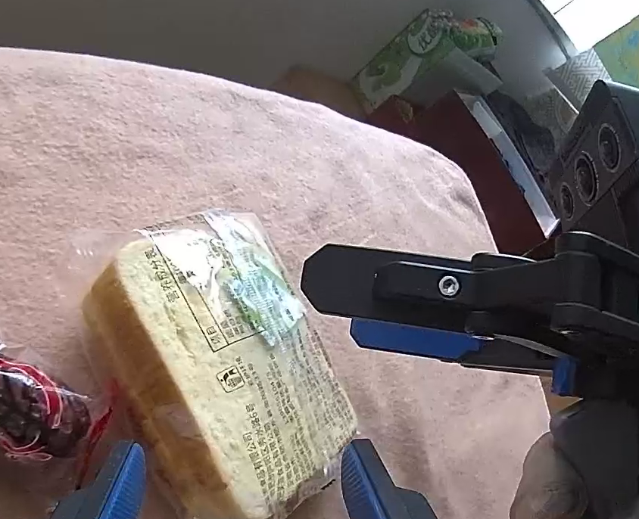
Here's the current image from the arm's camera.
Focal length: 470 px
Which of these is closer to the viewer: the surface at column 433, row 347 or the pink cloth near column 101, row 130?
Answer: the surface at column 433, row 347
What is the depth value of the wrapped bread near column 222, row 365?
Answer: 5.6 inches
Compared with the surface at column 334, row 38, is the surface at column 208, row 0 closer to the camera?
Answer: yes
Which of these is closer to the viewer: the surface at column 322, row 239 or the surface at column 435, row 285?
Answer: the surface at column 435, row 285
